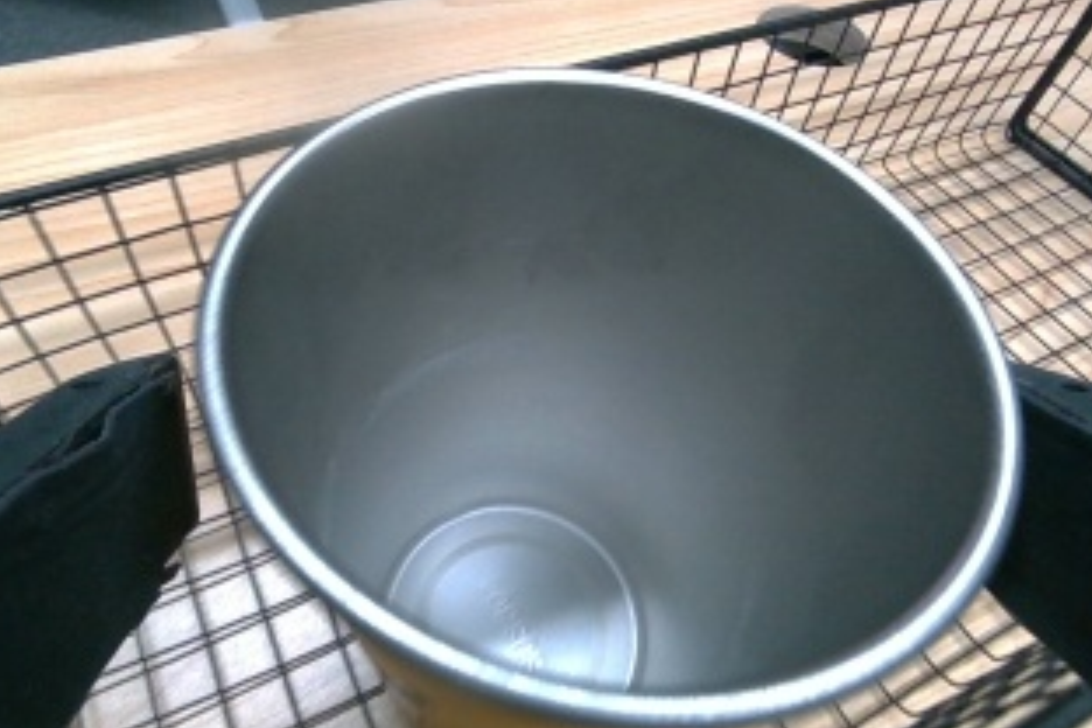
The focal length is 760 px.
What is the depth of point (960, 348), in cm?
8.1
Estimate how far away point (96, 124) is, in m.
0.27
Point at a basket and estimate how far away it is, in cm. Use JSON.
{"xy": [1013, 89], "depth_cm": 31.8}
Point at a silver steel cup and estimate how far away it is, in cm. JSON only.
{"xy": [614, 414], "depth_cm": 13.7}
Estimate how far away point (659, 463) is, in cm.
13.4
